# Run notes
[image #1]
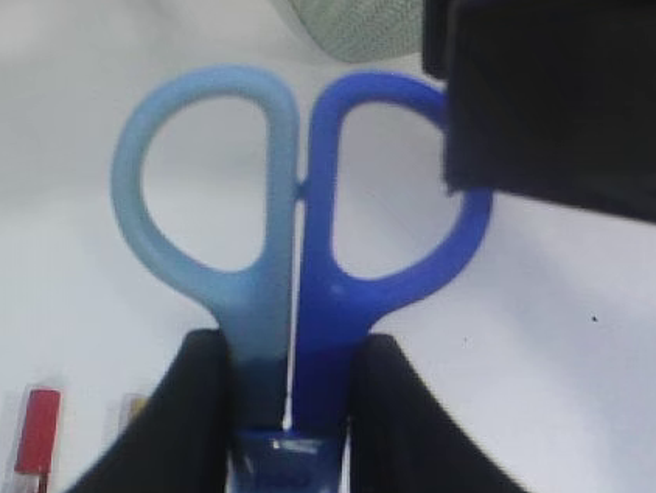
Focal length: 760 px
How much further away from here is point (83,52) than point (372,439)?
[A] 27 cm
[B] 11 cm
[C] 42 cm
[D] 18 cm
A
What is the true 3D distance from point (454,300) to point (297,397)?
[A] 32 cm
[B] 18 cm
A
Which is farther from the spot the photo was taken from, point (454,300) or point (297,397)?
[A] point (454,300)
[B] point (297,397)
A
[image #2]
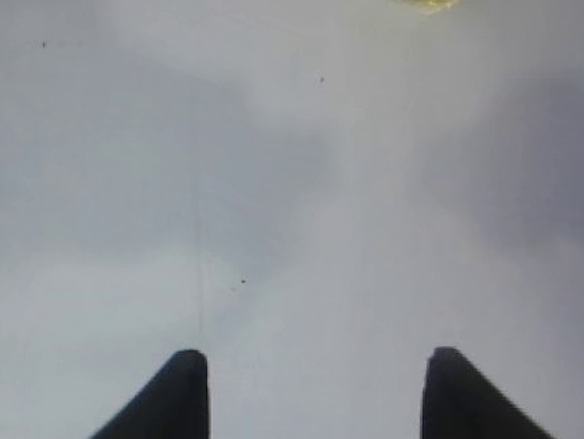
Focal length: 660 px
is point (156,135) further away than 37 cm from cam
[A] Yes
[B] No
B
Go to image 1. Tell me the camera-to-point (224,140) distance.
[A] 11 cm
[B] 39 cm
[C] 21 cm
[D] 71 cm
B
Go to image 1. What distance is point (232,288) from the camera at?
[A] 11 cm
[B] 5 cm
A
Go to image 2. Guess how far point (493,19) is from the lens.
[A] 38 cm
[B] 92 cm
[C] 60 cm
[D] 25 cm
D
